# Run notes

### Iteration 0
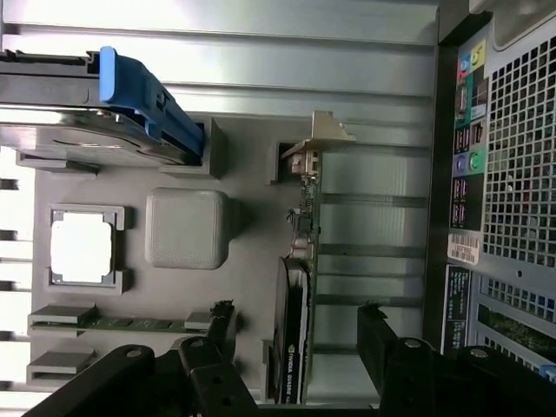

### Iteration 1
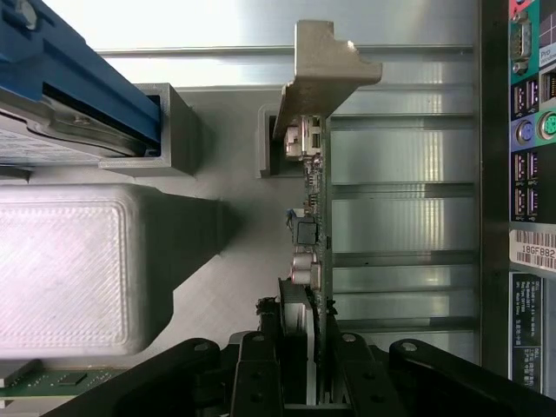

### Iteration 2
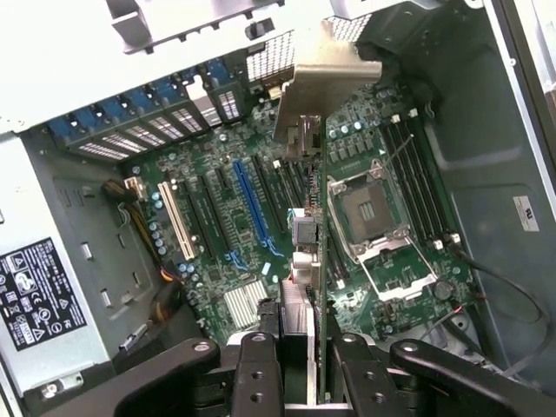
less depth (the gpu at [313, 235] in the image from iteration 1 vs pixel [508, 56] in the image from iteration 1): the gpu at [313, 235] in the image from iteration 1

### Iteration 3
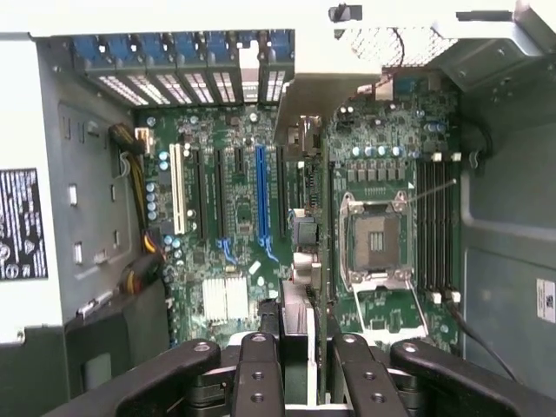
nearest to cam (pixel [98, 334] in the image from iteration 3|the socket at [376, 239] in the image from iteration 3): pixel [98, 334] in the image from iteration 3

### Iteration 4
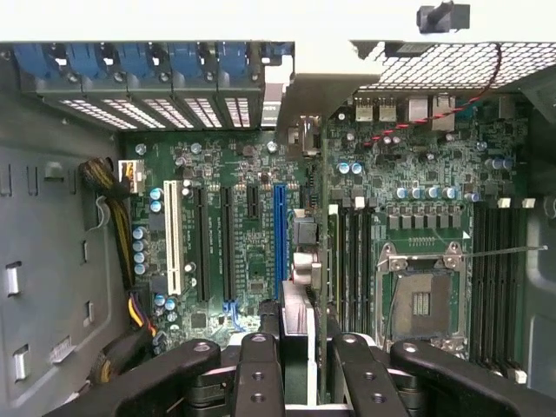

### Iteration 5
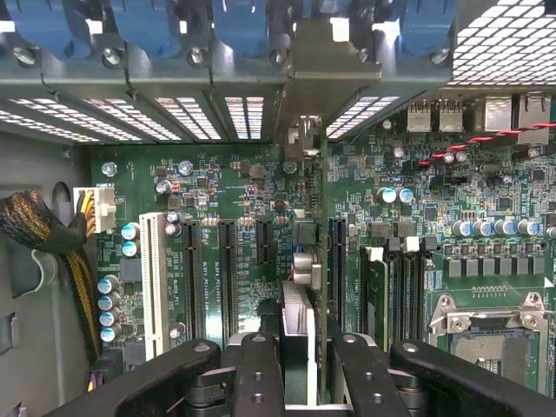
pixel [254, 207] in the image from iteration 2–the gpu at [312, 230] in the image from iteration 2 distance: 24 cm
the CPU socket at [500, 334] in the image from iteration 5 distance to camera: 21 cm
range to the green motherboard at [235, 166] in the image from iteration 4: 27 cm
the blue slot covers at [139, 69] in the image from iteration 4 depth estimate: 15 cm
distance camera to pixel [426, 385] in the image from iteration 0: 8 cm
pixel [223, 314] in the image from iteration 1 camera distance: 20 cm
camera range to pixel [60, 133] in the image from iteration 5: 15 cm
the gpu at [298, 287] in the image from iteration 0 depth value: 19 cm
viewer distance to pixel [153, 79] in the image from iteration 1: 20 cm
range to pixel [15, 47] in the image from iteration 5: 8 cm
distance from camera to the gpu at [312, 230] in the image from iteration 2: 13 cm
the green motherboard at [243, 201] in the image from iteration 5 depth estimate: 20 cm
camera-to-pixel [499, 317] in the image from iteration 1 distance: 19 cm
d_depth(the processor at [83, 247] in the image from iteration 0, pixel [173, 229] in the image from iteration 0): 12 cm
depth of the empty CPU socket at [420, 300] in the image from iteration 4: 28 cm
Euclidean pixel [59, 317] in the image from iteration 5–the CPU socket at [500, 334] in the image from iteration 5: 25 cm
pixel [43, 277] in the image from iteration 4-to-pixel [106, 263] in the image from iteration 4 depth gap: 7 cm
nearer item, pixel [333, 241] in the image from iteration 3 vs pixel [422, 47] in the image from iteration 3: pixel [422, 47] in the image from iteration 3
